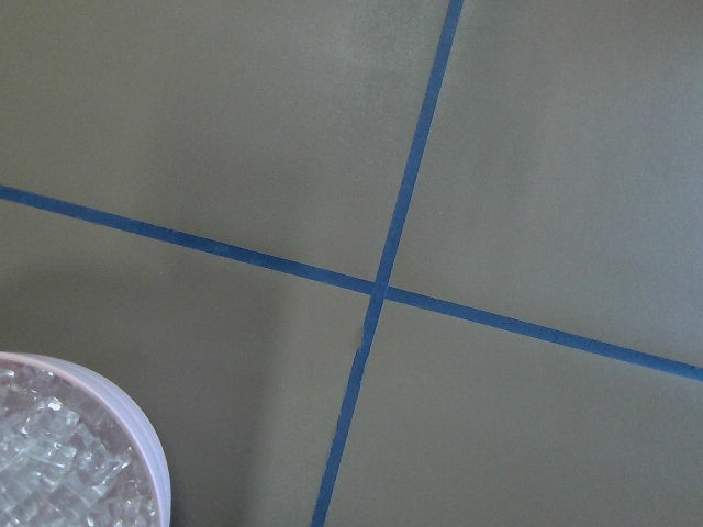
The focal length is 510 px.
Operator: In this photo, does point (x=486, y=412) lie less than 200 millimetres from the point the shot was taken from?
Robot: nope
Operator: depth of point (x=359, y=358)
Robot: 380 millimetres
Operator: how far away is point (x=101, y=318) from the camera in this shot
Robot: 374 millimetres
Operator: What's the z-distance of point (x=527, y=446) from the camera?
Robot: 383 millimetres
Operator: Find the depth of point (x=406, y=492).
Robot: 380 millimetres
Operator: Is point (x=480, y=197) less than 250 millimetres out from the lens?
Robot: nope
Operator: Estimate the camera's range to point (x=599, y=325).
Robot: 386 millimetres
